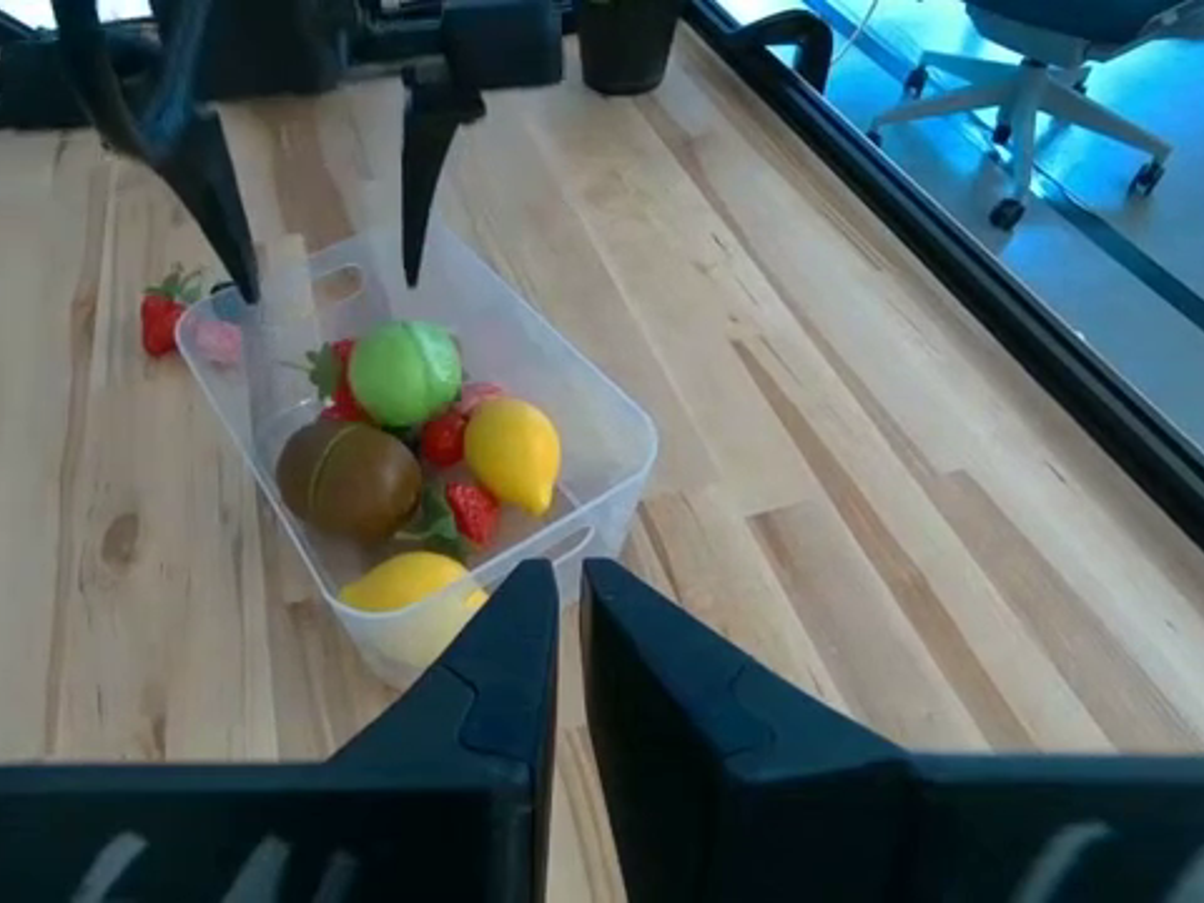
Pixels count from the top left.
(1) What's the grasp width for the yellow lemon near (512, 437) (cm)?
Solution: 4
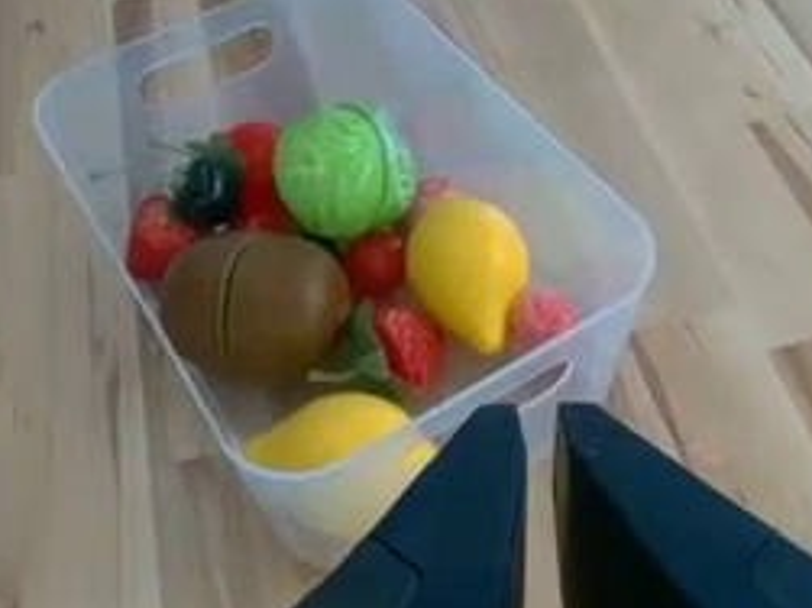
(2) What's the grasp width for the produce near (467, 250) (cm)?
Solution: 4
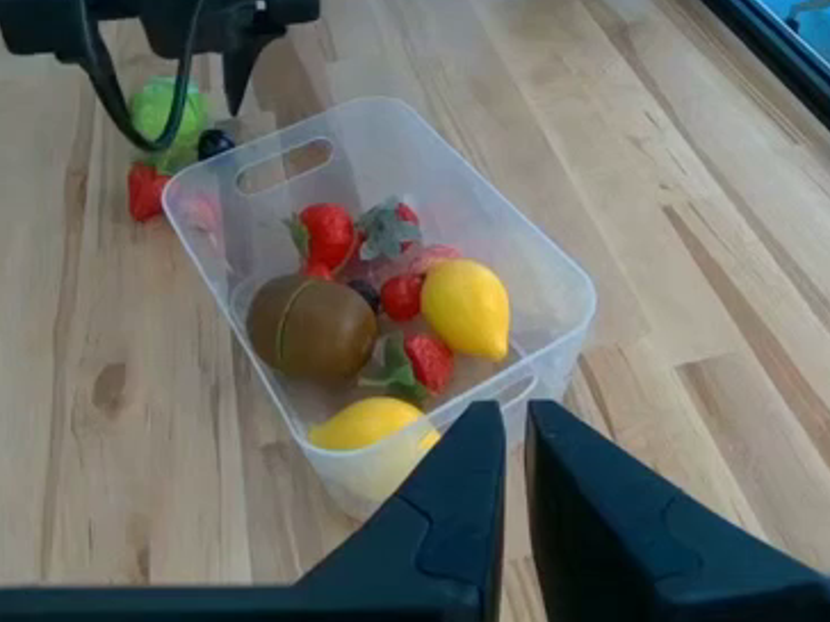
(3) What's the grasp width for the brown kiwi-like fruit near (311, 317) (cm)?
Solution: 7
